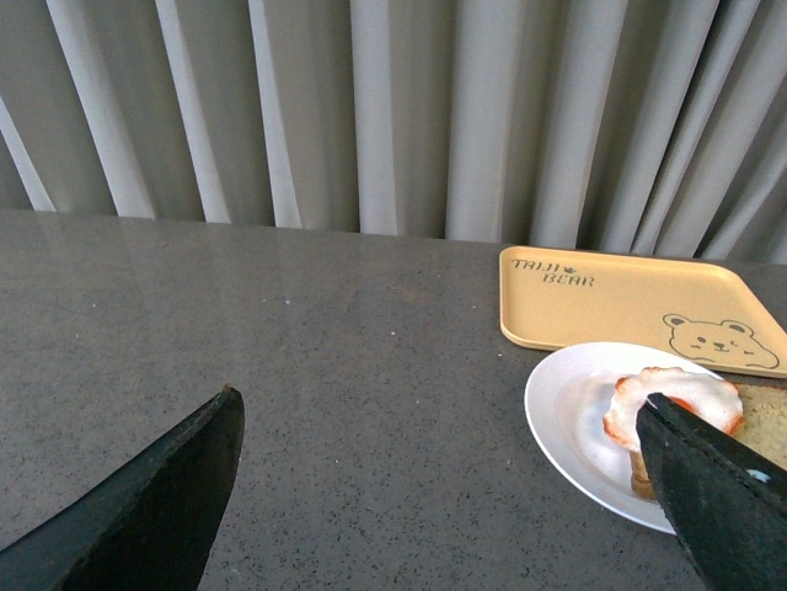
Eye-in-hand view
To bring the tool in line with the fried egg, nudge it right.
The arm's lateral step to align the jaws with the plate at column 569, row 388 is 15cm right.
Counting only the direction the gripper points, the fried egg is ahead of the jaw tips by 21cm.
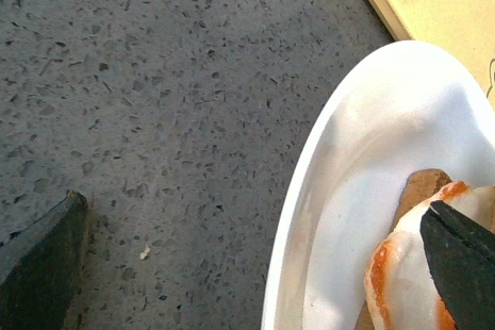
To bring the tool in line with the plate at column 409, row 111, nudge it right.
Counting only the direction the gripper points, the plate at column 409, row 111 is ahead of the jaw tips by 7cm.
